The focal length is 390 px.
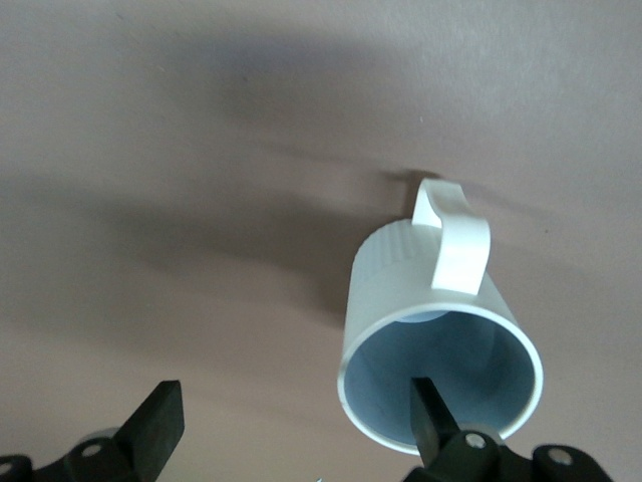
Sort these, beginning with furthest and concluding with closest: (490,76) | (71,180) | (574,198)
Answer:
1. (71,180)
2. (574,198)
3. (490,76)

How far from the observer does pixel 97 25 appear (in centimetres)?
19.6

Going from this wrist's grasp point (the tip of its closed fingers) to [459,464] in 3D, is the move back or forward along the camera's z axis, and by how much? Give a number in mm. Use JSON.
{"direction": "back", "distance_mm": 70}

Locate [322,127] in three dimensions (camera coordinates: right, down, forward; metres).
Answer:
(-0.001, -0.061, 0.206)

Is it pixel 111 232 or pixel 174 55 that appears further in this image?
pixel 111 232

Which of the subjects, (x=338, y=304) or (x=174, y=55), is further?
(x=338, y=304)

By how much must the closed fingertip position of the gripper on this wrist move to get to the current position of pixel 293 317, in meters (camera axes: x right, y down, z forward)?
(-0.010, -0.009, 0.099)

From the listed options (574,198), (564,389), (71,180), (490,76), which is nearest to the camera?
(490,76)

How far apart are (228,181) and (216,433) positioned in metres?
0.222

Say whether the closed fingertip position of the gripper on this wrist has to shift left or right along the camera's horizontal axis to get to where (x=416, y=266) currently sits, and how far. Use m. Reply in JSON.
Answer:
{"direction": "right", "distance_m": 0.052}

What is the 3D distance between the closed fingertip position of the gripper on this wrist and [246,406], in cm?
16.5

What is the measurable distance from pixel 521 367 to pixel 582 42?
0.489 feet

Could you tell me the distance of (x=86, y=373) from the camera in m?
0.309

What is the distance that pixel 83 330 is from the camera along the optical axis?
0.289 meters

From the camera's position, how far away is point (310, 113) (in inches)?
8.02

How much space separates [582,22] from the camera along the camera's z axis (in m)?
0.174

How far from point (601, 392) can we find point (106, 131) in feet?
1.169

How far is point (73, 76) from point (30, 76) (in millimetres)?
25

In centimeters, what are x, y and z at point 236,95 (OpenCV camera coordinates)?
(-4.6, -7.7, 20.4)

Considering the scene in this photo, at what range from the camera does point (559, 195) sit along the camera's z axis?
208 millimetres

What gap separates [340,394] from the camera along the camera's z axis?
0.159m

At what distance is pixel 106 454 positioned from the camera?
0.332ft

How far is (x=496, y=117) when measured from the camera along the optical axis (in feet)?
0.639

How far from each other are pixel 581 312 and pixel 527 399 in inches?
4.53

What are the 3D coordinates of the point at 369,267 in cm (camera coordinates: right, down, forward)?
(2.3, 1.2, 19.4)

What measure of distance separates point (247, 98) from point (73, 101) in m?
0.100

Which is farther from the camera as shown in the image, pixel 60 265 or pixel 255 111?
pixel 60 265
